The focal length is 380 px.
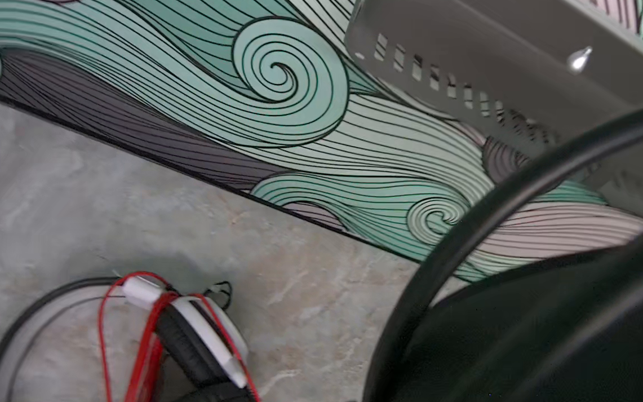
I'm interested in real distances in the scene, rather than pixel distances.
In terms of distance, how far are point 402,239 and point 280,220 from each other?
19.5 centimetres

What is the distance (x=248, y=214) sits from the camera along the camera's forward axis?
1.794ft

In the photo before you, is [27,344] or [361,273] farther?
[361,273]

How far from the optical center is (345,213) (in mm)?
586

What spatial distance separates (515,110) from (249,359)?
0.37 meters

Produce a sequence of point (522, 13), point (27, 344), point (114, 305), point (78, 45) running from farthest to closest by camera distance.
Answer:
1. point (78, 45)
2. point (114, 305)
3. point (27, 344)
4. point (522, 13)

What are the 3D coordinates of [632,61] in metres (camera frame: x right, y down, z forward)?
(0.273, -0.115, 0.302)

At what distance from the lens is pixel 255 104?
0.48 metres

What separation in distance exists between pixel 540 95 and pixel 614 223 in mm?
397

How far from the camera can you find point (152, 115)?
1.720 ft

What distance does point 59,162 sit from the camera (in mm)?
504

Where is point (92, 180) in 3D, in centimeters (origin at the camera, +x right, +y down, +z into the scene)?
(-27.5, -2.3, 50.4)

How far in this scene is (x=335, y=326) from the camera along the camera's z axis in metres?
0.50

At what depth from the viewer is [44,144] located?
0.51 meters

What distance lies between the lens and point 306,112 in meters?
0.48

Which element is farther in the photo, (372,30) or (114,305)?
(114,305)

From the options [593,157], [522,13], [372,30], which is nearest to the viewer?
[593,157]

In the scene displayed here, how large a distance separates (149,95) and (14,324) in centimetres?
26.6

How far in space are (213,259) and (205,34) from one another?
0.808 feet

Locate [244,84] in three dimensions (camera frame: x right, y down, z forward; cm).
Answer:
(-8.7, -12.8, 46.5)

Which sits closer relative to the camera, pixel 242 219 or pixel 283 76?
pixel 283 76

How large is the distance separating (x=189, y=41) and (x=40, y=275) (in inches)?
10.87

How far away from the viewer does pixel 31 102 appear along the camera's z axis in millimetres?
548
